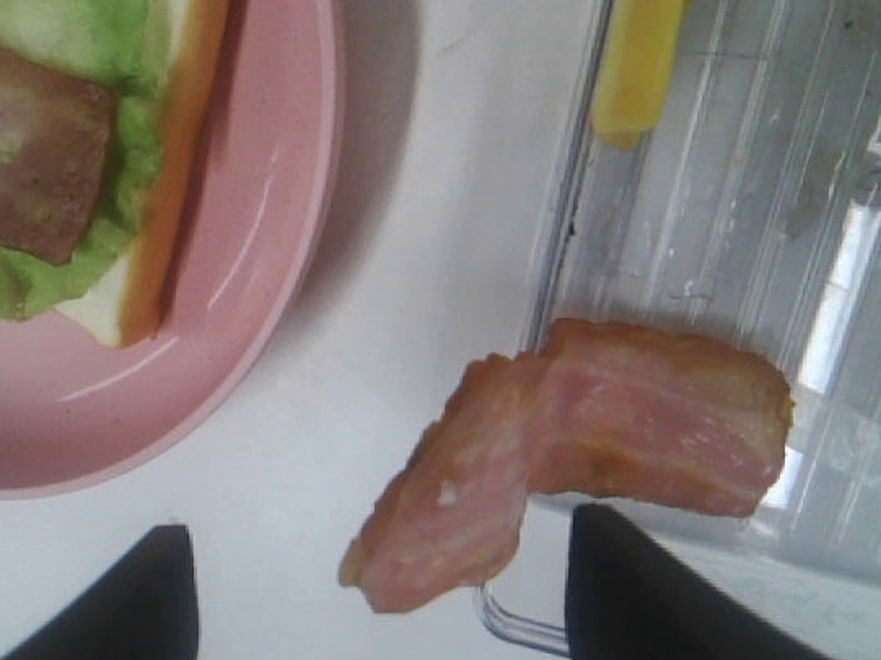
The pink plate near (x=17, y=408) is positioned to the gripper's left.
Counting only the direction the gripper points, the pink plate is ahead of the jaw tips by 0.109 meters.
